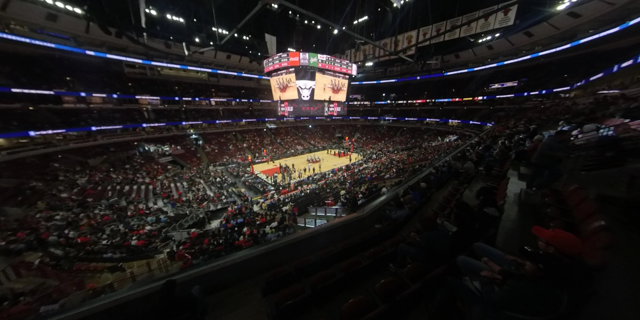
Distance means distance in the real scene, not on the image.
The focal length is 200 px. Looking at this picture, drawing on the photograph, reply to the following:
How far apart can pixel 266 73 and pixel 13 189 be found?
19.9 m

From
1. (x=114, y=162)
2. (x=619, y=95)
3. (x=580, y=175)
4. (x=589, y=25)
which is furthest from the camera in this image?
(x=114, y=162)

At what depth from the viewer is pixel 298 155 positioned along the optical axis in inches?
1142

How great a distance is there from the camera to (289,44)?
92.6 ft

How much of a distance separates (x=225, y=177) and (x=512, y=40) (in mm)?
30707

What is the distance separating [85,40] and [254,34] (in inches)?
611

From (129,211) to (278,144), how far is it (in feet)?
69.0

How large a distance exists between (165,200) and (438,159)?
15.8 m

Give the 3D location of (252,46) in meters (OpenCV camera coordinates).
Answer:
(-8.34, -13.92, 24.44)

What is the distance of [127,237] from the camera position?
7.58 metres

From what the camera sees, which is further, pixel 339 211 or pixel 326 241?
pixel 339 211

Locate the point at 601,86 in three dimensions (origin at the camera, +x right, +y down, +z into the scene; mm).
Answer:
(18636, -4838, 13164)

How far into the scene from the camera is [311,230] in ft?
13.3

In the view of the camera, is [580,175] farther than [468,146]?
No

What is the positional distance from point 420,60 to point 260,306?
19893 mm

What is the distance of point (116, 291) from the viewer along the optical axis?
283cm

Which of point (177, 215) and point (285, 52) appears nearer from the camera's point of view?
point (177, 215)

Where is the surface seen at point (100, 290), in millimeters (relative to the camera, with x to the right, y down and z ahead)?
(-4110, 2442, 3721)

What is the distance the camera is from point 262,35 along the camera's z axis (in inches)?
1004

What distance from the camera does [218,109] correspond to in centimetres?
2894

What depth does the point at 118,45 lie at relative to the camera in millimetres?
19484

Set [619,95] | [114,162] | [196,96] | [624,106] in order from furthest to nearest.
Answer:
1. [196,96]
2. [114,162]
3. [619,95]
4. [624,106]

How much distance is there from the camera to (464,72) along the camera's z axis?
26.1m
